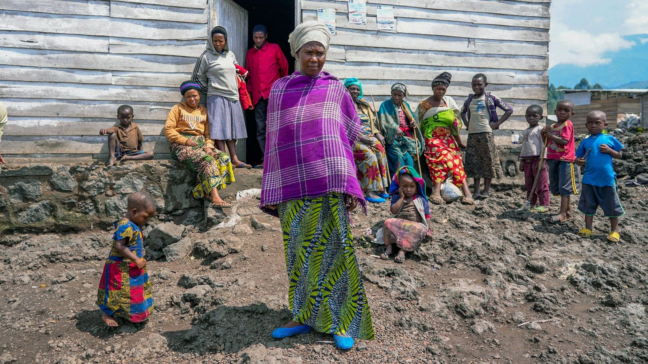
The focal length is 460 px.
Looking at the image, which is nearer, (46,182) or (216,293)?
(216,293)

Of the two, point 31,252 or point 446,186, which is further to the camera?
point 446,186

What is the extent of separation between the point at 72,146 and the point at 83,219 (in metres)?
0.89

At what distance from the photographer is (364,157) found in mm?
5738

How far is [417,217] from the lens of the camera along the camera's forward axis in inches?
175

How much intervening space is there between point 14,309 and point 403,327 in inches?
120

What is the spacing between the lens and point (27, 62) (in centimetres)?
537

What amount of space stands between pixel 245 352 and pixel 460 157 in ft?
14.1

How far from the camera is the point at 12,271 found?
4465mm

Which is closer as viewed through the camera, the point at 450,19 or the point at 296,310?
the point at 296,310

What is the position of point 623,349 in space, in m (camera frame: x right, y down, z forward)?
(1.97, 1.10, 3.03)

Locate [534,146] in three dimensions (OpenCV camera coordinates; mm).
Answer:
(2639, -450, 5762)

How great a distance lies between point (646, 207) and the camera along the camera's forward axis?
6027mm

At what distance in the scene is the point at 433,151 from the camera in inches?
241

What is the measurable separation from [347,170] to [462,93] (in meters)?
4.63

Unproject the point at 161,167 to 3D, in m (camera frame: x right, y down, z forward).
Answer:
(-1.95, -0.17, 5.52)

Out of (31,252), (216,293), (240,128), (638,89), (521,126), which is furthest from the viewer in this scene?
(638,89)

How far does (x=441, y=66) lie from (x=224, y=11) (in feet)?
10.3

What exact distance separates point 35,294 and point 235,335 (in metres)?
2.08

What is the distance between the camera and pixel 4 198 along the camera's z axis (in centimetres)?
521

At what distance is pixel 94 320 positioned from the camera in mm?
3416

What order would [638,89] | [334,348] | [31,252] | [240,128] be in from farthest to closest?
1. [638,89]
2. [240,128]
3. [31,252]
4. [334,348]

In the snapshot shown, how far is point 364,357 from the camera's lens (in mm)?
2814
